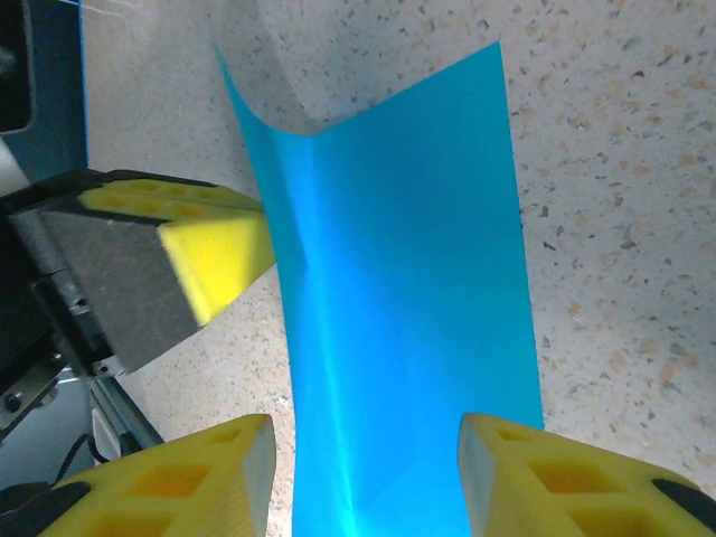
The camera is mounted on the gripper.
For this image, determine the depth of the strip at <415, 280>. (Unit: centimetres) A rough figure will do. It's 17 cm away.
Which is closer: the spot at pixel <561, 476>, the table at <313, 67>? The spot at pixel <561, 476> is closer to the camera.
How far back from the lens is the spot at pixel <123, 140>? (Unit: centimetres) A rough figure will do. Maybe 45 cm.
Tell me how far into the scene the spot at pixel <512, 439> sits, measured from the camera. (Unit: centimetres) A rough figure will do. Depth: 8 cm.
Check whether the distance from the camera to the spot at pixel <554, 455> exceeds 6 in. No.
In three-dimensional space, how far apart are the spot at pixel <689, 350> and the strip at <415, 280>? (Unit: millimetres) Approximately 87 mm.
